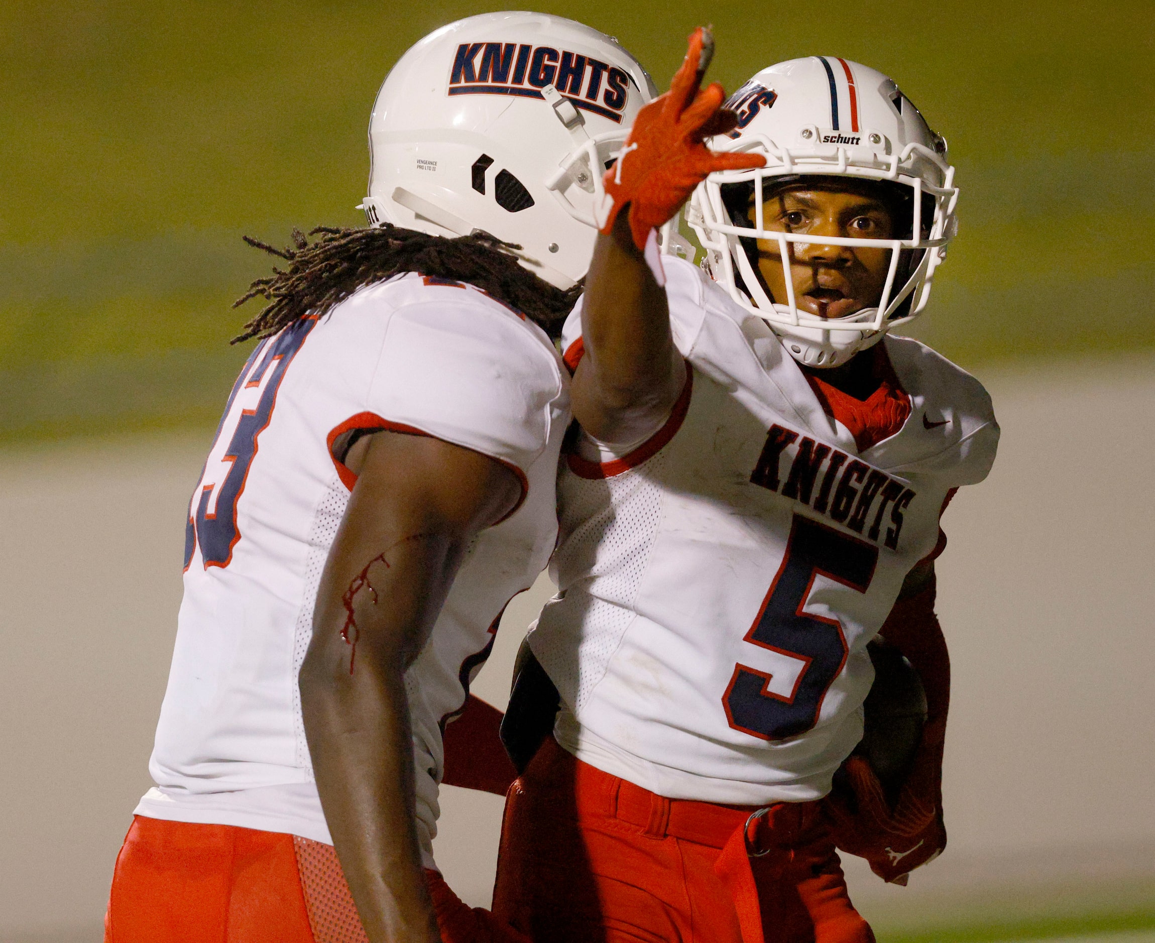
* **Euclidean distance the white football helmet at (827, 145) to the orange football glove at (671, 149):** 0.5 m
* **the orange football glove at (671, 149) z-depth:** 1.5 m
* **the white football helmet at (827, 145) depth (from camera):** 1.9 m
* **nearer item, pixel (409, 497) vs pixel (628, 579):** pixel (409, 497)
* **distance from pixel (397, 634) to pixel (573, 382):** 0.3 m
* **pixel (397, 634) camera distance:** 1.5 m
